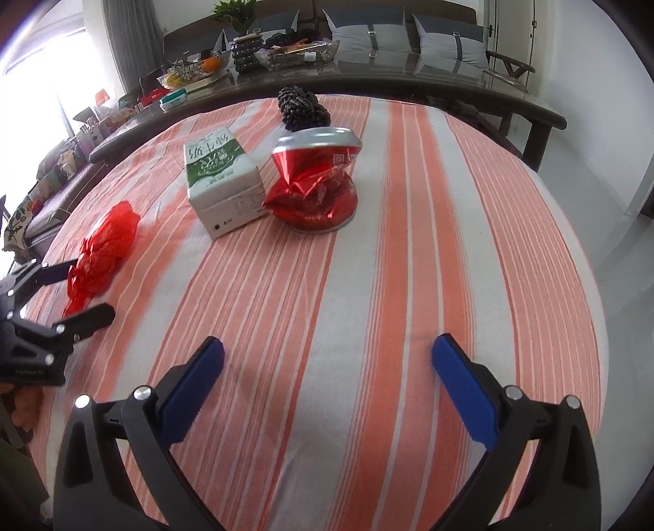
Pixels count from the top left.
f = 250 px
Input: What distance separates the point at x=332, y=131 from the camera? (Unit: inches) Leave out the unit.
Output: 5.3
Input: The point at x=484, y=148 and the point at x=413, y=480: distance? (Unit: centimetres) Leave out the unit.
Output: 31.4
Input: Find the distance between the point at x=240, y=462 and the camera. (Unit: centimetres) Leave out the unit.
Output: 8.3
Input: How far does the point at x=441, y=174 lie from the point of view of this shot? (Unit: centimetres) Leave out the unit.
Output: 19.2
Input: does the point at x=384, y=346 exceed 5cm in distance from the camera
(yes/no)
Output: Yes.
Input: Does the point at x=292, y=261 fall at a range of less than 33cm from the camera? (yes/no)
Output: Yes.
